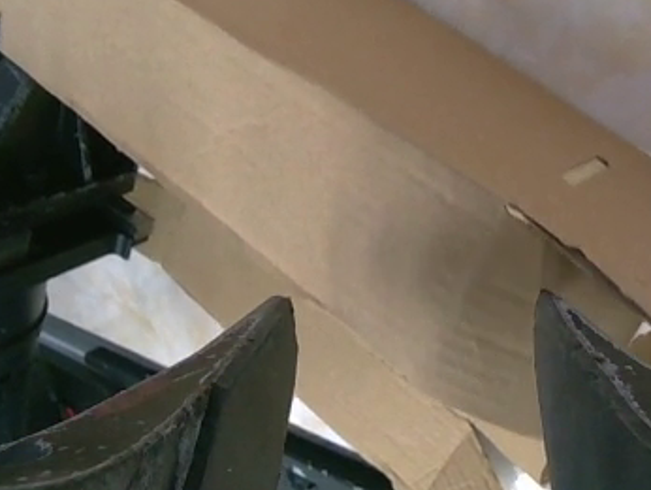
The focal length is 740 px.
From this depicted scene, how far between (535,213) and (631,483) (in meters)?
0.08

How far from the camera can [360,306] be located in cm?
17.4

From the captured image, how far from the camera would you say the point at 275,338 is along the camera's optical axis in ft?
0.41

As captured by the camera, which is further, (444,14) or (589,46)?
(444,14)

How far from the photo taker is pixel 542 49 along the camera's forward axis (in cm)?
22.2

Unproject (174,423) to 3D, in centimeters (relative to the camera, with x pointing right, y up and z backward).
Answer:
(-1.7, -2.0, -8.7)

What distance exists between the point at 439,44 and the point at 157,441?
0.17 meters

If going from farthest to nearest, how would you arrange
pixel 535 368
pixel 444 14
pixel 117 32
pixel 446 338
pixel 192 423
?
pixel 444 14, pixel 117 32, pixel 446 338, pixel 535 368, pixel 192 423

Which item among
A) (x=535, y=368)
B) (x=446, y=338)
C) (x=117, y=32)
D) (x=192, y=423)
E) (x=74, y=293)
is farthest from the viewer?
(x=74, y=293)

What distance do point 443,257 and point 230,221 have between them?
6.3 cm

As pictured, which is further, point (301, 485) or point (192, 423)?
point (301, 485)

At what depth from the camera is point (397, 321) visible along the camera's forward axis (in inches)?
6.62

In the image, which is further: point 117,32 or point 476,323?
point 117,32

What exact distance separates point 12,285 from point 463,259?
0.539 ft

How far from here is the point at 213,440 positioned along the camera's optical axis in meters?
0.09

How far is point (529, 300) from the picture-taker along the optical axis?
149mm

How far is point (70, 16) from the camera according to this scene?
21.5 cm

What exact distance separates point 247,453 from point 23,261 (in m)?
0.18

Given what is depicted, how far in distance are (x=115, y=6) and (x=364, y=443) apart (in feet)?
0.73

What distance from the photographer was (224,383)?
100 millimetres

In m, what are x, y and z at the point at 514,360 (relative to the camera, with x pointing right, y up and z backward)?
(0.040, -0.025, -0.155)

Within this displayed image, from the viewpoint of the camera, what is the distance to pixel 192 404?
0.09 m

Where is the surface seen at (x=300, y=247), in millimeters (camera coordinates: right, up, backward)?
(-6, -1, -182)
